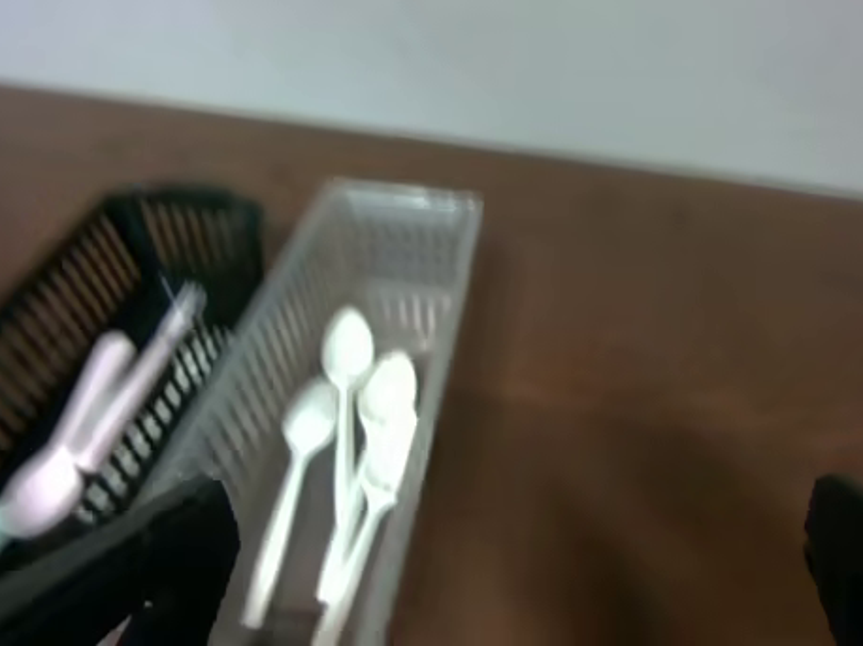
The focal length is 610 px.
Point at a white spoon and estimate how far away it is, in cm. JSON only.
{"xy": [311, 411], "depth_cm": 42.7}
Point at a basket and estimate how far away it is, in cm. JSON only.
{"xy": [168, 234], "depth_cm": 48.4}
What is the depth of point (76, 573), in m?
0.07
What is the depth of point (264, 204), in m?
0.60
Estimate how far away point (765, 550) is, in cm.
37.6
